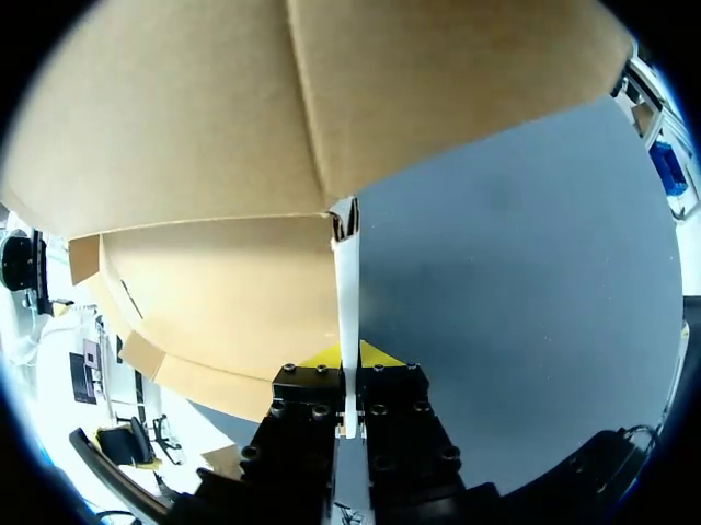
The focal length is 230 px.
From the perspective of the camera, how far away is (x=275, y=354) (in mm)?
137

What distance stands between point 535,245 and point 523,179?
0.072 meters

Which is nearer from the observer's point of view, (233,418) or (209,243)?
(209,243)

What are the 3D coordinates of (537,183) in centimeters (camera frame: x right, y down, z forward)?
(19.0, -8.2, 17.0)

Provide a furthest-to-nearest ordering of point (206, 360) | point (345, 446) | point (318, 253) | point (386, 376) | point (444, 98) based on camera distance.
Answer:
1. point (345, 446)
2. point (206, 360)
3. point (318, 253)
4. point (386, 376)
5. point (444, 98)

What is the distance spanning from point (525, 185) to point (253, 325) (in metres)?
0.265

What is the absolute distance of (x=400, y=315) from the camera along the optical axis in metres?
0.197

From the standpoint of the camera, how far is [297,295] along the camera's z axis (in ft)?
0.364

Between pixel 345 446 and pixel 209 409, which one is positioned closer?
pixel 345 446

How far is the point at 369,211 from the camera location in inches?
9.36

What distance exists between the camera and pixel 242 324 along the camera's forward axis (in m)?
0.126

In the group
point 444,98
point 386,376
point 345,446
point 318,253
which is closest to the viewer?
point 444,98

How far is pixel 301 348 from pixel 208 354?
8.8cm

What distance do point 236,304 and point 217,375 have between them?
85mm

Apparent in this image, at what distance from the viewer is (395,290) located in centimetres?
20.4

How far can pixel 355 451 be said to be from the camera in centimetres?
17.1

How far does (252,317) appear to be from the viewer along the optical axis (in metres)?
0.122

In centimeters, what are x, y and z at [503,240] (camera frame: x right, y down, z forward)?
(13.5, -2.0, 17.5)

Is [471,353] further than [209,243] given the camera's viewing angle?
Yes

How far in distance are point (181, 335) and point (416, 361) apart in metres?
0.198

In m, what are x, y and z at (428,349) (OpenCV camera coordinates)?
(0.064, 0.073, 0.178)

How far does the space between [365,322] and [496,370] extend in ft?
0.418

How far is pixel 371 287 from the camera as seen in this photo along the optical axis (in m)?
0.214
